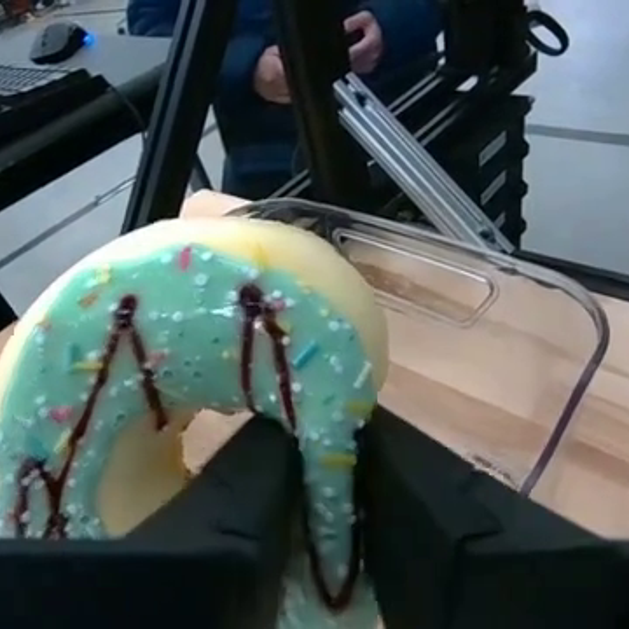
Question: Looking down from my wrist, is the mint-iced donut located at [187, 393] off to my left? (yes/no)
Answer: yes

